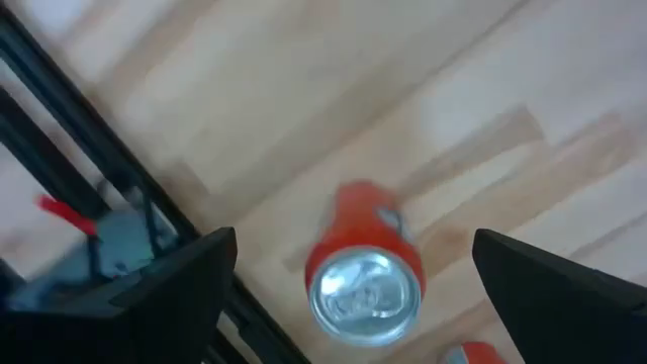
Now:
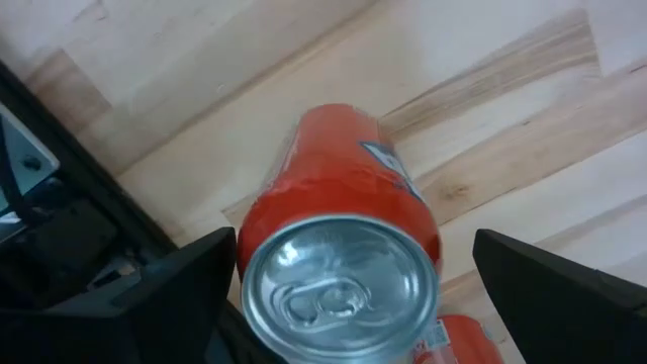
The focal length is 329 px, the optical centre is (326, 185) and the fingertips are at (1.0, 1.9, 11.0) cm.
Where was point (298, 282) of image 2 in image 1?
[341, 290]
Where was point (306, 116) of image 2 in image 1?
[341, 190]
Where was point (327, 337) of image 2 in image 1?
[358, 325]
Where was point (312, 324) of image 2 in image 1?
[348, 313]
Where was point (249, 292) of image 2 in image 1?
[314, 299]
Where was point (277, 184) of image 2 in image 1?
[325, 235]
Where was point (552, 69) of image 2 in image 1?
[512, 143]
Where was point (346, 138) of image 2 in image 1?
[364, 205]
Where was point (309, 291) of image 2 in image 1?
[347, 295]
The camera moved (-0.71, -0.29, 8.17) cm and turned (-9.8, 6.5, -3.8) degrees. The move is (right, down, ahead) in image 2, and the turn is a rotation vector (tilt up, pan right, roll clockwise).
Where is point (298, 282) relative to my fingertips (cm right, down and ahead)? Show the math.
Match in image 1: (341, 290)
Lens distortion: small
Without the rotation = (341, 290) rotated by (9.8, -6.5, 3.8) degrees = (299, 230)
Parallax in y = 230 - 282 = -52 px
Pixels from centre = 230 - 185 = 45 px
Depth = (focal length · move down - pixels from centre · move ahead) / parallax = (329 · (-0.29) - 45 · 8.17) / (-52) = (-95.41 - 367.65) / (-52) = -463.06 / (-52) = 8.9 cm
Right of the camera = (x - centre x) · depth / focal length = (298 - 326) · 8.9 / 329 = -0.8 cm
Down from the camera = (y - centre y) · depth / focal length = (282 - 185) · 8.9 / 329 = 2.6 cm
Offset = (right, down, depth) - fingertips = (-0.8, 2.6, 8.9) - (1.0, 1.9, 11.0) = (-1.8, 0.7, -2.1) cm
If I closed now, would that point be between the fingertips? yes
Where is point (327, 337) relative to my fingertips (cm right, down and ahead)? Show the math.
Match in image 1: (358, 325)
Lens distortion: small
Without the rotation = (358, 325) rotated by (9.8, -6.5, 3.8) degrees = (313, 263)
Parallax in y = 263 - 337 = -74 px
Pixels from centre = 263 - 185 = 78 px
Depth = (focal length · move down - pixels from centre · move ahead) / parallax = (329 · (-0.29) - 78 · 8.17) / (-74) = (-95.41 - 637.26) / (-74) = -732.67 / (-74) = 9.9 cm
Right of the camera = (x - centre x) · depth / focal length = (327 - 326) · 9.9 / 329 = 0.0 cm
Down from the camera = (y - centre y) · depth / focal length = (337 - 185) · 9.9 / 329 = 4.6 cm
Offset = (right, down, depth) - fingertips = (0.0, 4.6, 9.9) - (1.0, 1.9, 11.0) = (-1.0, 2.7, -1.1) cm
If I closed now, would that point be between the fingertips? no
